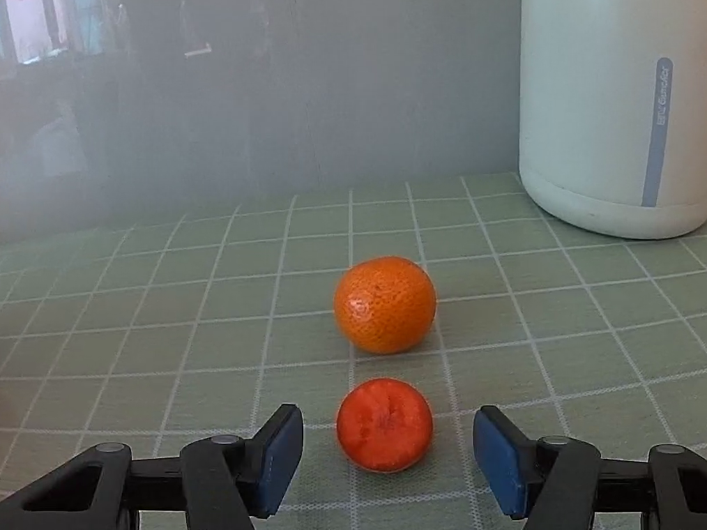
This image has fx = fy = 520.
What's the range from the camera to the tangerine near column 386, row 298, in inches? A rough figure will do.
That's 8 in.

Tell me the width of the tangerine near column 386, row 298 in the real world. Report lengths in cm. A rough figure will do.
It's about 4 cm across.

